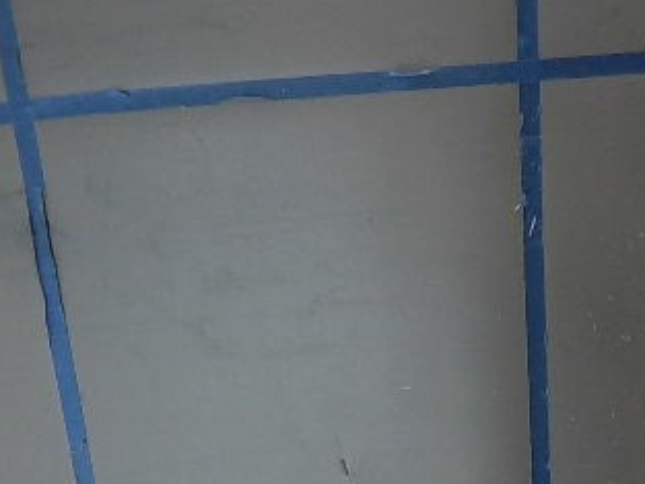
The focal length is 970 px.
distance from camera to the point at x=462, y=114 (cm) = 45.2
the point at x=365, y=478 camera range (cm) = 49.2
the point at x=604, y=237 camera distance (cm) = 45.6
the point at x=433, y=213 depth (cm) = 46.2
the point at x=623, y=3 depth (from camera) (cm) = 43.6
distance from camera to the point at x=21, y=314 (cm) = 49.1
